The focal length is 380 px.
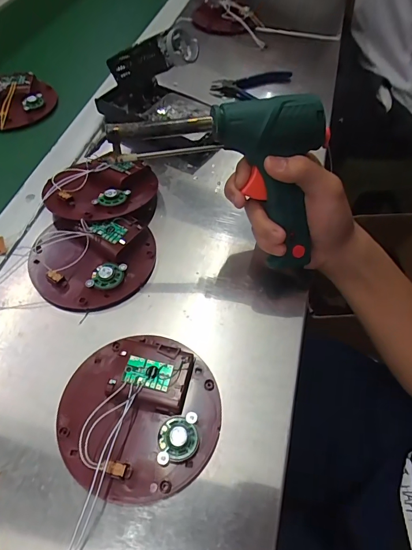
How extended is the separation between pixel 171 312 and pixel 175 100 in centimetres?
29.4

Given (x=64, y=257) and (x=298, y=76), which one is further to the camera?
(x=298, y=76)

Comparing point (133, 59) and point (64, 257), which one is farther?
point (133, 59)

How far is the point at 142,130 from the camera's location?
291 millimetres

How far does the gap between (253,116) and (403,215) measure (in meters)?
0.790

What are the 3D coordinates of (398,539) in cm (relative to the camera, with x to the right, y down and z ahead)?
(17.1, 23.5, 33.5)

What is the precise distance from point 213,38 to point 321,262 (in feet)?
1.831

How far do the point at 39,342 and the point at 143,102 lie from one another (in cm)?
35.0

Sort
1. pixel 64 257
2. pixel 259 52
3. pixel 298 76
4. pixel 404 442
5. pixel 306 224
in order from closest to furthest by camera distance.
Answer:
1. pixel 306 224
2. pixel 64 257
3. pixel 404 442
4. pixel 259 52
5. pixel 298 76

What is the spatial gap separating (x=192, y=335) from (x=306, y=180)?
28.4 cm

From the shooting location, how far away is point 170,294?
50.3 cm

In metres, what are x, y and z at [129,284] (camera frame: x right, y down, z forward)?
(-0.072, 0.009, 0.355)

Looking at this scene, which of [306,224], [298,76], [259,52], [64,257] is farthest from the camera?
[298,76]

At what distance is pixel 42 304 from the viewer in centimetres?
35.3

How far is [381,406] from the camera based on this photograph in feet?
1.570

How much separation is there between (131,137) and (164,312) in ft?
0.872

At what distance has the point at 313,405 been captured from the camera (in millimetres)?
496

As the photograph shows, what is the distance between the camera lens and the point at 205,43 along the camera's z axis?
2.378 feet

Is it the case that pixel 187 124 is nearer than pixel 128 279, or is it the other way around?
pixel 187 124

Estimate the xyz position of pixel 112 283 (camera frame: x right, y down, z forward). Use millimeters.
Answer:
(-87, 8, 350)

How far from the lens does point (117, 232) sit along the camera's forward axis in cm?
37.0

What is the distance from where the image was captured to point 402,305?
39.4cm

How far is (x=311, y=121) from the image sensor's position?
29.4 centimetres
